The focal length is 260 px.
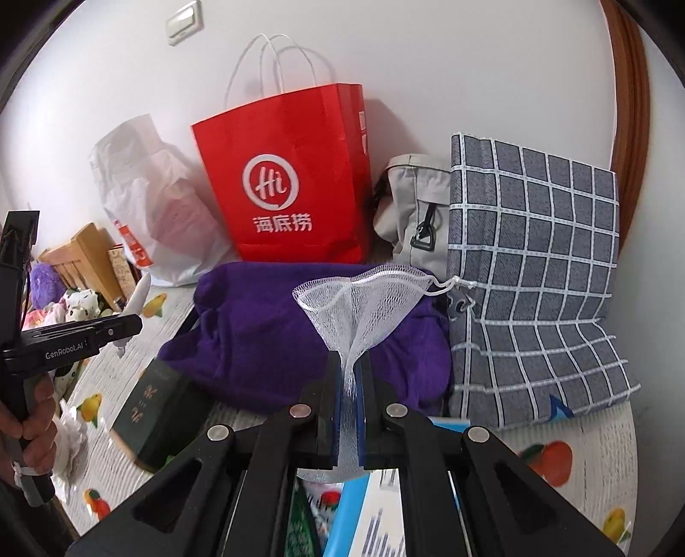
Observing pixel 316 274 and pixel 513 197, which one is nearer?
pixel 513 197

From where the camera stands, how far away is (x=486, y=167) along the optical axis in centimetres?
23.3

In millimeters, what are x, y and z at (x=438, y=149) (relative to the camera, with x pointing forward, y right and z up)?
(363, 145, 228)

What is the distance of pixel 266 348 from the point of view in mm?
318

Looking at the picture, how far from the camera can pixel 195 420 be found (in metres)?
0.235

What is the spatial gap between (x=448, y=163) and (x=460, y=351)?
221 millimetres

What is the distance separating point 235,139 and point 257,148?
0.124 ft

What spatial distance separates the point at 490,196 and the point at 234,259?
433 mm

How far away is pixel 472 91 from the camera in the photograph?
0.929 ft

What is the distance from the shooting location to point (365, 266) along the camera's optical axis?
0.364 meters

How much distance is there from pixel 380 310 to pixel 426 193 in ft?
0.766

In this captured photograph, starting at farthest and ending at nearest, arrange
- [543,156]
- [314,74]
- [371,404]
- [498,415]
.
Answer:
1. [314,74]
2. [543,156]
3. [498,415]
4. [371,404]

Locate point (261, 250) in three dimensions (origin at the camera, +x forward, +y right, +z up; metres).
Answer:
(0.422, -0.145, 0.068)

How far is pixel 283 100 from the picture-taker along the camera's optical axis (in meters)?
0.249

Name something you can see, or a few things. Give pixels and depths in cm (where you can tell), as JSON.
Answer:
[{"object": "white mesh net bag", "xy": [367, 309]}, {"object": "grey checked cushion", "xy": [534, 266], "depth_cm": 25.0}, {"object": "grey pouch", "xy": [415, 210], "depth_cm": 33.7}, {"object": "dark green box", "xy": [158, 411], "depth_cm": 19.6}]

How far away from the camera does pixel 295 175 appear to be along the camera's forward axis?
12.46 inches

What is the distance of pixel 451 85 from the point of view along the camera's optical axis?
287 millimetres

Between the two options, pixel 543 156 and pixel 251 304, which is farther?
pixel 251 304
